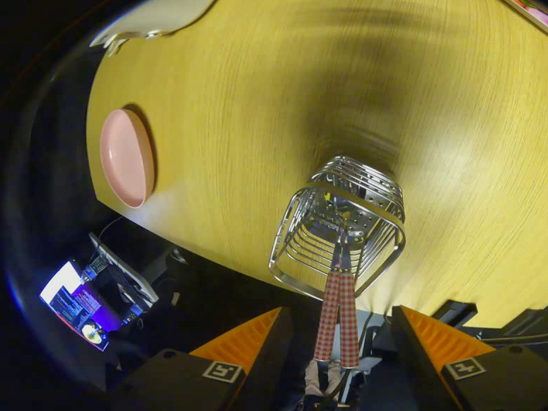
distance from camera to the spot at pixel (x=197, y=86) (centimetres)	25.4
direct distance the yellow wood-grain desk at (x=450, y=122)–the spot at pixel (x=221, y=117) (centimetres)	24.2
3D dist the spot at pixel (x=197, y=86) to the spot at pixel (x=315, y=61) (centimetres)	15.8
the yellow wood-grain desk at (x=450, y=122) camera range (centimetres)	14.1
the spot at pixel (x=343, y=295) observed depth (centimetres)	13.2
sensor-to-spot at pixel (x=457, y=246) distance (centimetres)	18.4
